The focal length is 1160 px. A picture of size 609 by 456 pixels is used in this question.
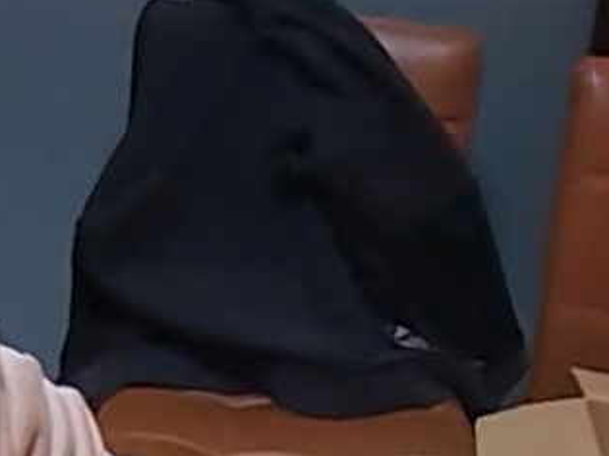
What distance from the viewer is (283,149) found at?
137.3 centimetres

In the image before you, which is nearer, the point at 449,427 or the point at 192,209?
the point at 449,427

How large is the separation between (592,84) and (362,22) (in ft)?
0.986

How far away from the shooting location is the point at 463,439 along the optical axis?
1269 millimetres

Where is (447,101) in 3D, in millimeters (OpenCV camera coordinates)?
(176, -156, 1429)

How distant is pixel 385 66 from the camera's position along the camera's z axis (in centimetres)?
140.4

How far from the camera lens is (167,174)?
1.428 m

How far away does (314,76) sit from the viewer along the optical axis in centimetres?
136.6

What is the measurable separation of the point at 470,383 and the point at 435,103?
1.138 feet

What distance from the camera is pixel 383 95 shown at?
139.8 centimetres

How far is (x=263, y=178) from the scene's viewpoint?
1389 millimetres

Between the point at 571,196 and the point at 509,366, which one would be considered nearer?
the point at 571,196

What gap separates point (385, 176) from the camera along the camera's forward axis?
53.80 inches

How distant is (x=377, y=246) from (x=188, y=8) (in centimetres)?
37.8

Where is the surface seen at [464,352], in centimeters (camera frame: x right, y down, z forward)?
(19.3, 15.0, 139.9)

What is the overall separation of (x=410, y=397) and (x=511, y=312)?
0.774 ft

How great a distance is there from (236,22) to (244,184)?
19.4 centimetres

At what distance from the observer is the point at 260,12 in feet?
4.508

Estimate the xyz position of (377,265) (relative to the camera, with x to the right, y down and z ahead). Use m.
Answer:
(0.086, 0.044, 1.363)

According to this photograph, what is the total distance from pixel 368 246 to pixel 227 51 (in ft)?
0.937
